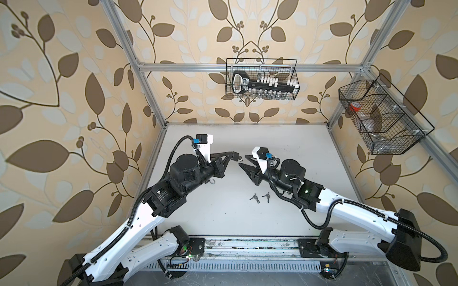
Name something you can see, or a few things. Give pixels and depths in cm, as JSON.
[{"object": "back wire basket black", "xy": [246, 79], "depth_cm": 84.0}, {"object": "red cap in basket", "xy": [356, 106], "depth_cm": 89.3}, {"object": "black tool rack with sockets", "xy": [263, 87], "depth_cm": 86.6}, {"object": "side wire basket black", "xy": [388, 124], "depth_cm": 74.3}, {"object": "aluminium base rail", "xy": [236, 248], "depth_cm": 76.1}]
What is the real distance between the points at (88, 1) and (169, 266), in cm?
108.7
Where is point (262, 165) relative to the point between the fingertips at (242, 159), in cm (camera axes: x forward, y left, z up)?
-6.3, -6.6, -1.3
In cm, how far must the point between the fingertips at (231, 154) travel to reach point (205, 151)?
11.2
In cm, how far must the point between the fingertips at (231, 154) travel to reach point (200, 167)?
14.5
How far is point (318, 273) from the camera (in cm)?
70.0
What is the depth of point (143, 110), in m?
1.041
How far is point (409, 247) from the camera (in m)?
0.383
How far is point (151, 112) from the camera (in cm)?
114.1
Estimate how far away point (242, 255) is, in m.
0.744
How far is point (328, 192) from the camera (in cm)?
52.4
